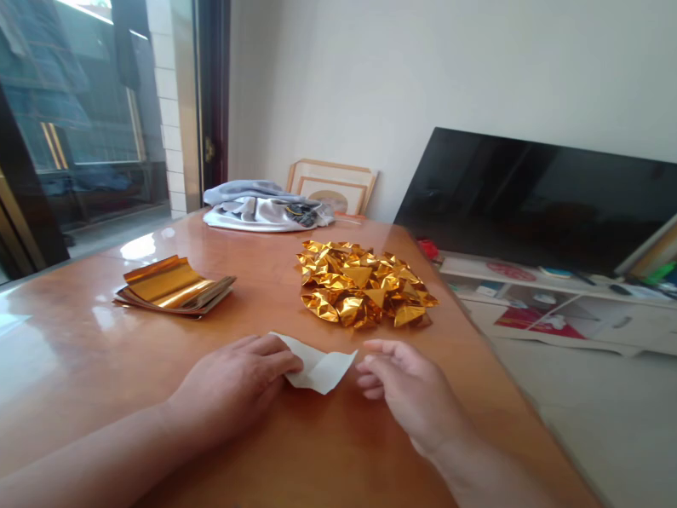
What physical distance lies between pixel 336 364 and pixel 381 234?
1227mm

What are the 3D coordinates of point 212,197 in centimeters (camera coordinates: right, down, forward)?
(-45.1, -26.9, 94.3)

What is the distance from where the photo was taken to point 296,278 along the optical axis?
587 mm

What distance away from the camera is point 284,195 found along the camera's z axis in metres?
0.993

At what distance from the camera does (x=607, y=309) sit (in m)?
1.618

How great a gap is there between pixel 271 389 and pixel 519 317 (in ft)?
6.542

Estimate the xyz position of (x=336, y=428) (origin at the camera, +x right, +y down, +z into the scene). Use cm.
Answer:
(-0.3, 26.8, 30.6)

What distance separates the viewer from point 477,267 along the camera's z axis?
1.561 m

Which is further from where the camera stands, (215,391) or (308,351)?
(308,351)

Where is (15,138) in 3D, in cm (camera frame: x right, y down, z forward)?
(-64.5, -30.5, 50.2)

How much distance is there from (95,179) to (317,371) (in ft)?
4.175

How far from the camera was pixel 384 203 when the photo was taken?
60.41 inches

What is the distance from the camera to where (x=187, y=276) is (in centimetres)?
46.1

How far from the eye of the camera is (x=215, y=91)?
3.687 feet

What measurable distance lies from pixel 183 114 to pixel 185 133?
3.92 inches

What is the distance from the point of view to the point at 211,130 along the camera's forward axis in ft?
3.968

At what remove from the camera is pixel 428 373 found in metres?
0.265

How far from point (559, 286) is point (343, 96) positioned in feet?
5.537

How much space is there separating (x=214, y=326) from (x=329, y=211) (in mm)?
866
